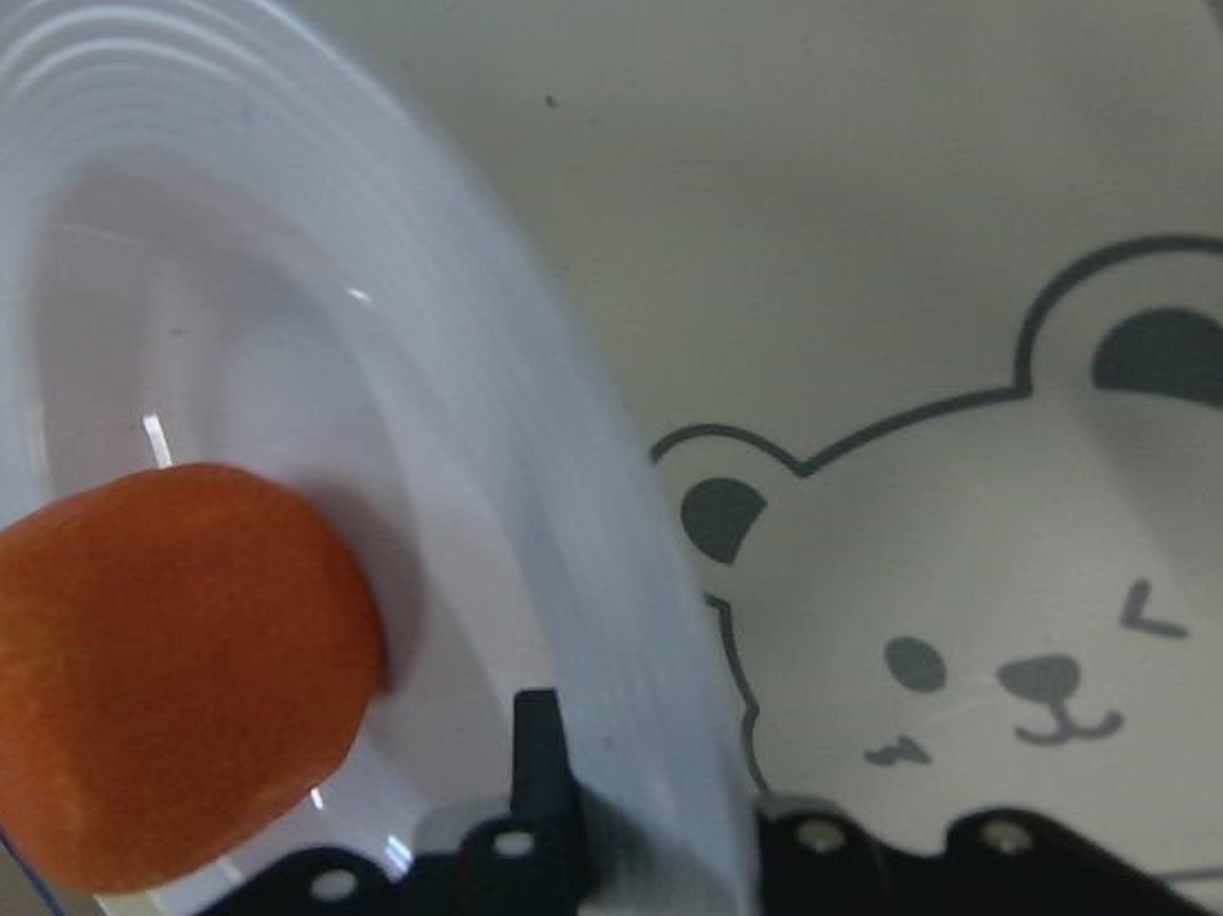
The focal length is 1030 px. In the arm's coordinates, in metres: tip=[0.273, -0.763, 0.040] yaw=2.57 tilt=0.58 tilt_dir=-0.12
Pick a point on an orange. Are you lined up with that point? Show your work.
Orange: at (155, 656)
Where the gripper would land: (684, 638)
Error right in the picture ≈ -0.064 m
Error up in the picture ≈ 0.015 m
Picture right, in the arm's axes = (cos(yaw), sin(yaw)) = (cos(2.57), sin(2.57)) = (-0.841, 0.541)
Picture up, in the arm's axes = (-sin(yaw), cos(yaw)) = (-0.541, -0.841)
Move = error right · picture right + error up · picture up = -0.064 · (-0.841, 0.541) + 0.015 · (-0.541, -0.841) = (0.046, -0.047) m
Target = tip + move = (0.273, -0.763) + (0.046, -0.047) = (0.319, -0.810) m
Distance to move = √(0.046² + (-0.047)²) = 0.066 m
Lined up (within 0.02 m)? 0.066 ≥ 0.02, so no
